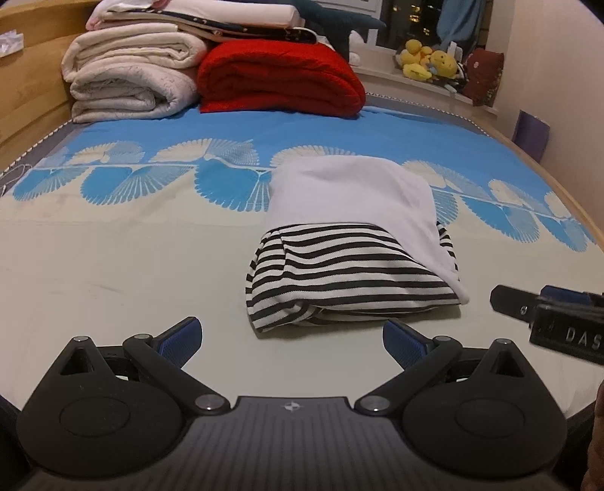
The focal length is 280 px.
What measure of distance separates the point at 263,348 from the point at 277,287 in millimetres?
68

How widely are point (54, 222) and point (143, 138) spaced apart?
1.331ft

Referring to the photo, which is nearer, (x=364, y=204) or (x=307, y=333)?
(x=307, y=333)

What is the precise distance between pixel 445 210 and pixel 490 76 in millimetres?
1354

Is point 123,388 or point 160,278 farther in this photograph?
point 160,278

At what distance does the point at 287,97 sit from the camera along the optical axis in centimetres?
86.9

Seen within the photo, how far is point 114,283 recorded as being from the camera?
328 mm

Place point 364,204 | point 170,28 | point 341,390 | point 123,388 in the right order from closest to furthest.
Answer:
point 123,388
point 341,390
point 364,204
point 170,28

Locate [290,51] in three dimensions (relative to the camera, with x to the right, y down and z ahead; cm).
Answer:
(-1.5, -65.7, 74.8)

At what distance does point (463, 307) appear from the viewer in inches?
13.46

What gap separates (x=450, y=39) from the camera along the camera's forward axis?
4.364 feet

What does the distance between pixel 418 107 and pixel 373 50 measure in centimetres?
99.3

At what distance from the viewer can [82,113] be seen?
2.634ft

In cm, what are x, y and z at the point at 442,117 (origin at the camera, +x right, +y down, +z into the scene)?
(76.5, -70.4, 119.4)

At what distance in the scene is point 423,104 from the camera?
131.6 cm

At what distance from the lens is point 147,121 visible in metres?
0.807

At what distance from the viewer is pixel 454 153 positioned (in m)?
0.825

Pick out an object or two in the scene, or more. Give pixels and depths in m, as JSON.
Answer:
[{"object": "red blanket", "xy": [279, 79], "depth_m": 0.803}, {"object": "small folded garment", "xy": [350, 264], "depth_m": 0.304}, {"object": "bed sheet", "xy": [113, 264], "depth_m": 0.352}]
